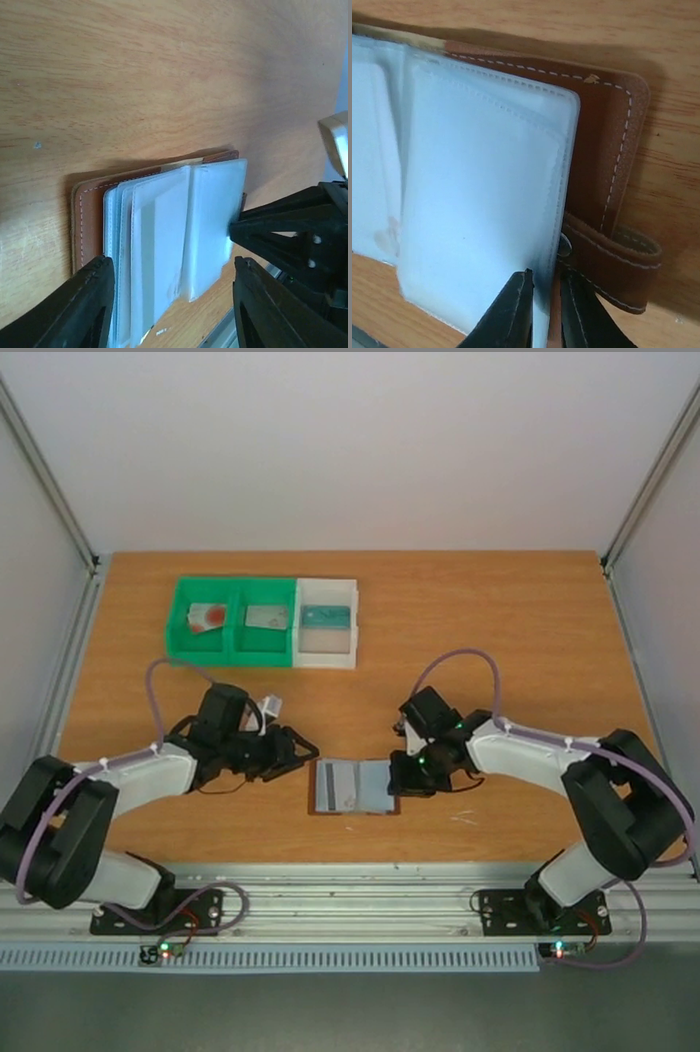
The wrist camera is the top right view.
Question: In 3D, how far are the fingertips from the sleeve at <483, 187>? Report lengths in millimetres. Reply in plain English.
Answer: About 36 millimeters.

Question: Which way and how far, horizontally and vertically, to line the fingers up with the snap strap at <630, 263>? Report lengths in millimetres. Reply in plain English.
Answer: That's 21 millimeters right and 19 millimeters up.

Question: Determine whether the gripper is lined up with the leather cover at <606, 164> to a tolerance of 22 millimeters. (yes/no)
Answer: No.

